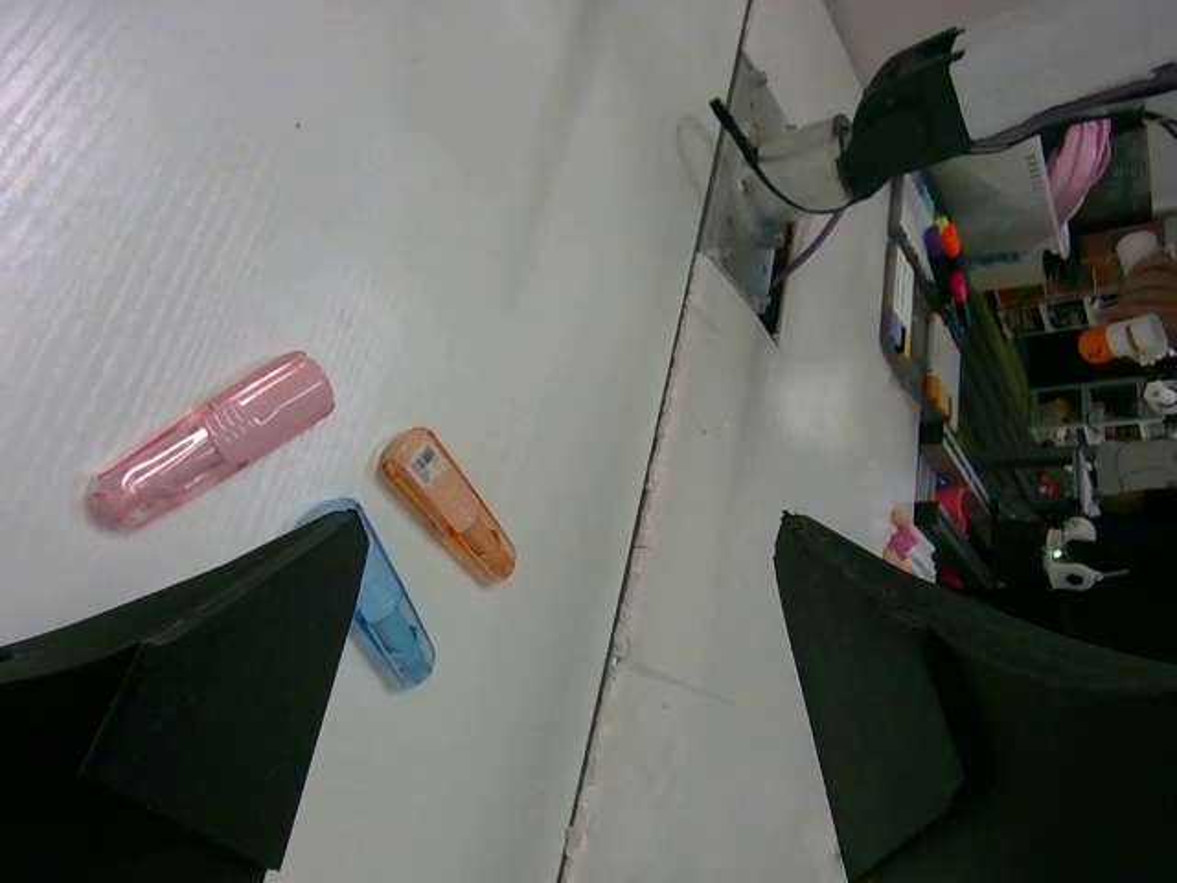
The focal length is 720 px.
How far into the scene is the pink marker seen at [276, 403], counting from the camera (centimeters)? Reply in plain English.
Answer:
25.5 centimetres from the camera.
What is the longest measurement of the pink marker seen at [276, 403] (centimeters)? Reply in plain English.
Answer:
Estimated 8.5 centimetres.
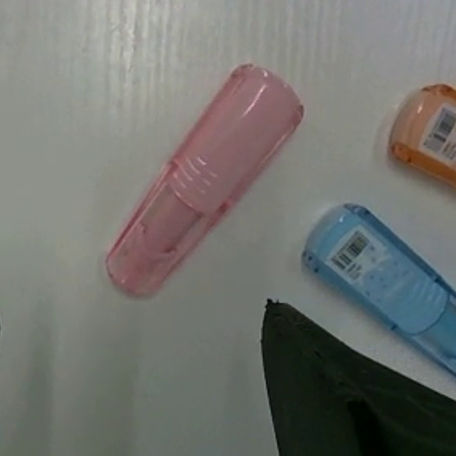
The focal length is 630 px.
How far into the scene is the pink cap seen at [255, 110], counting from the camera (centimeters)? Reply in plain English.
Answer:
19.9 centimetres from the camera.
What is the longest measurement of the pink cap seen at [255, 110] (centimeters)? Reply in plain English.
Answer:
Estimated 8.7 centimetres.
